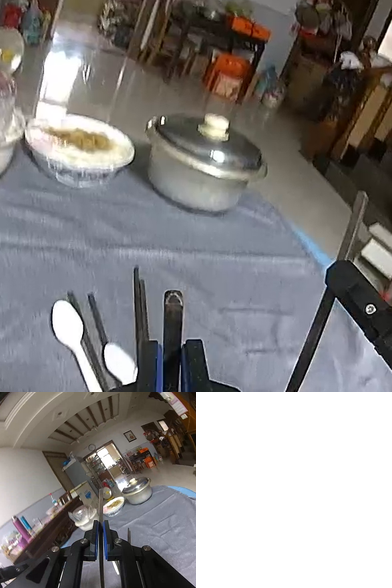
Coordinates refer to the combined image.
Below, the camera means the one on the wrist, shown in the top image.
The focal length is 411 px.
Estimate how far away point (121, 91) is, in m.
3.139
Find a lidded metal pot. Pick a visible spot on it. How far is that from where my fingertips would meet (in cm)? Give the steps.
Where the fingertips would meet: pixel (163, 354), depth: about 13.1 cm
Lidded metal pot: pixel (204, 168), depth: about 61.2 cm
Ahead = object depth - fingertip depth = 61.2 - 13.1 = 48.1 cm
Right of the fingertips: about 6.1 cm
Down from the fingertips: about -15.4 cm
Distance = sqrt(ahead^2 + right^2 + down^2) = sqrt(48.1^2 + 6.1^2 + (-15.4)^2) = 50.9 cm
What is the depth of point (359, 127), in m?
3.032
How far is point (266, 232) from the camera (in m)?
0.709
